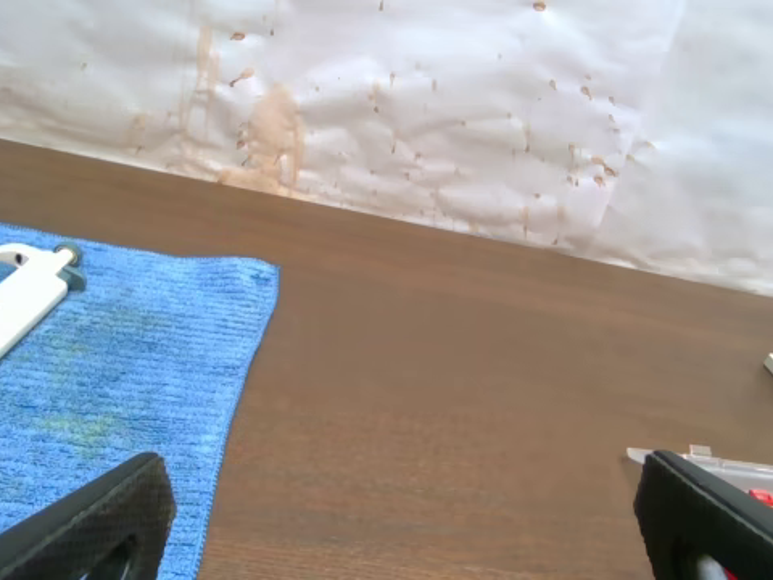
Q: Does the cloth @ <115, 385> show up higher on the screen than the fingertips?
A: yes
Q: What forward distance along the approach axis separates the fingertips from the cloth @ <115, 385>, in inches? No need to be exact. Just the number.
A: 7
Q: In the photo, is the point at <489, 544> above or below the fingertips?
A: below
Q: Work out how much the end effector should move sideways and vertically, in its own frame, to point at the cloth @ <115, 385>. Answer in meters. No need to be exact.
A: left by 0.18 and down by 0.12
